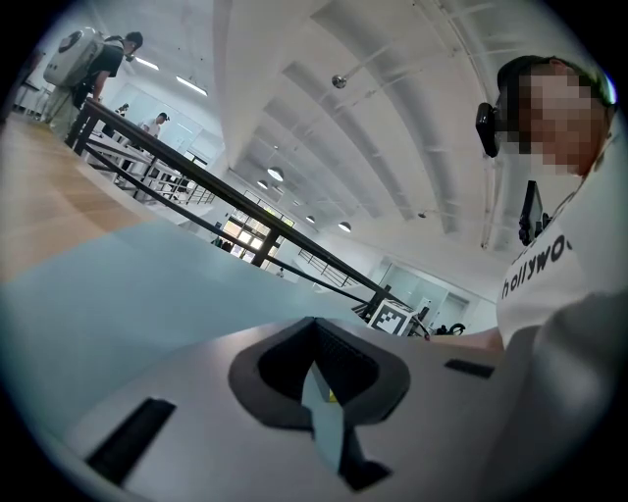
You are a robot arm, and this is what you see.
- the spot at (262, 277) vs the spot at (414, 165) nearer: spot at (262, 277)
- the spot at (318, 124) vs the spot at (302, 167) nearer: spot at (318, 124)
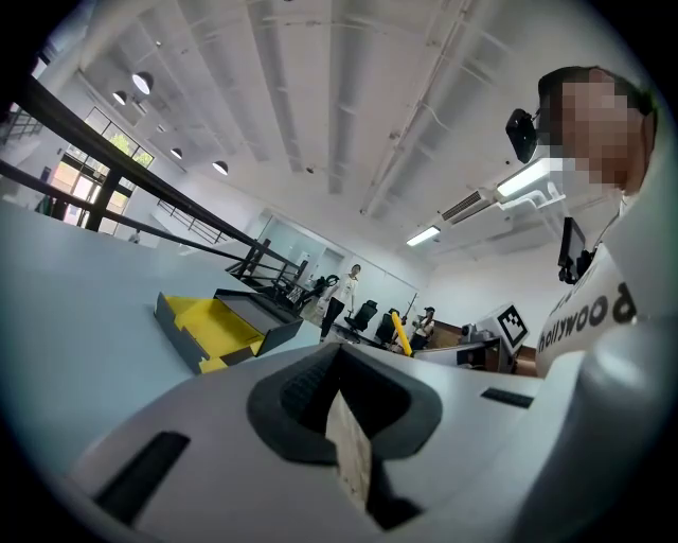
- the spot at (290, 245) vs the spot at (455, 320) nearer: spot at (455, 320)
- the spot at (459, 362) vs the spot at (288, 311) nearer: spot at (459, 362)
